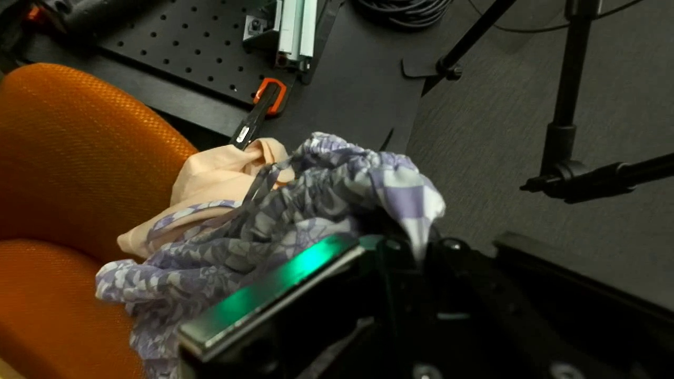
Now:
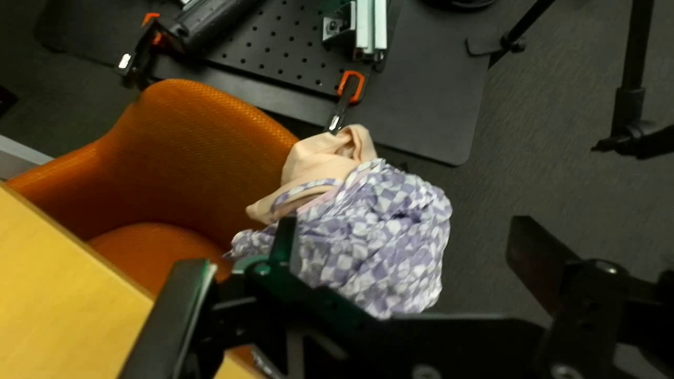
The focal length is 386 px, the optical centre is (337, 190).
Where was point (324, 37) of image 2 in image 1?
[245, 36]
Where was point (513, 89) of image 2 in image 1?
[451, 123]
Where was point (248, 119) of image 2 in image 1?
[137, 121]
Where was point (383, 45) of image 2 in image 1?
[309, 52]
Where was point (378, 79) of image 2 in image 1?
[303, 91]
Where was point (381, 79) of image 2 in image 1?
[307, 92]
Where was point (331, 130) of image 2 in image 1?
[239, 143]
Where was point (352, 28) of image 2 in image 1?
[275, 29]
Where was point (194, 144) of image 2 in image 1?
[69, 145]
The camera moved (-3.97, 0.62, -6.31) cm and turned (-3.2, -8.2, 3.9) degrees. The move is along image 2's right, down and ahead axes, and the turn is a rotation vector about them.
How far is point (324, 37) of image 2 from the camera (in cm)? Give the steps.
Match in image 1: (245, 36)
Lens distortion: small
Without the rotation = (245, 36) rotated by (3.2, 8.2, -3.9) degrees = (289, 20)
Shift in x = 289 − 324 = -35 px
Pixels from centre = 289 − 337 = -48 px
Depth = (focal length × move right − pixels from centre × move ahead) ÷ shift = (386 × (-3.97) − (-48) × (-6.31)) ÷ (-35) = (-1532.42 − 302.88) ÷ (-35) = -1835.3 ÷ (-35) = 52.4 cm
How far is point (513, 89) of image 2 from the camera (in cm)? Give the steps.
Match in image 1: (451, 123)
Lens distortion: small
Without the rotation = (451, 123) rotated by (3.2, 8.2, -3.9) degrees = (510, 86)
Shift in x = 510 − 513 = -3 px, too small to triangulate
Depth ≈ 142.6 cm
